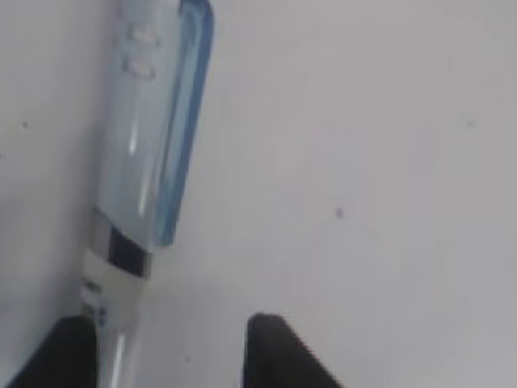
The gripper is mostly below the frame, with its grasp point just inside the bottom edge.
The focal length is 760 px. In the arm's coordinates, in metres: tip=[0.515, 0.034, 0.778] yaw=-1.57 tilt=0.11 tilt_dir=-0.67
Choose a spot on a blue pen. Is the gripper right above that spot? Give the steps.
Blue pen: pixel (158, 70)
Going straight down, the gripper lands at: (162, 319)
Error right in the image ≈ -0.001 m
Error up in the image ≈ 0.046 m
Image right, in the arm's axes = (cos(yaw), sin(yaw)) = (cos(-1.57), sin(-1.57)) = (0.001, -1.000)
Image up, in the arm's axes = (-sin(yaw), cos(yaw)) = (1.000, 0.001)
Move = error right * image right + error up * image up = -0.001 * (0.001, -1.000) + 0.046 * (1.000, 0.001) = (0.046, 0.001) m
Target = tip + move = (0.515, 0.034) + (0.046, 0.001) = (0.561, 0.035) m
Distance to move = sqrt(0.046^2 + 0.001^2) = 0.046 m
Lined up (within 0.02 m)? 0.046 >= 0.02, so no
